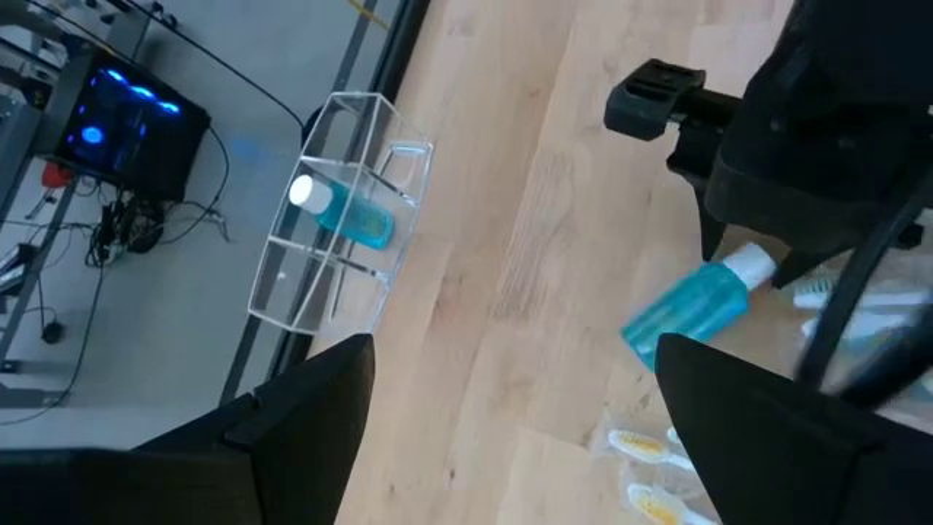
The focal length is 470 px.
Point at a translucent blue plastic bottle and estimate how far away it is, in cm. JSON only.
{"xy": [704, 304], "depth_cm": 25.6}
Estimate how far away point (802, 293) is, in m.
0.247
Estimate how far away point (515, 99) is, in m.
0.384
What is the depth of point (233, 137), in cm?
205.9
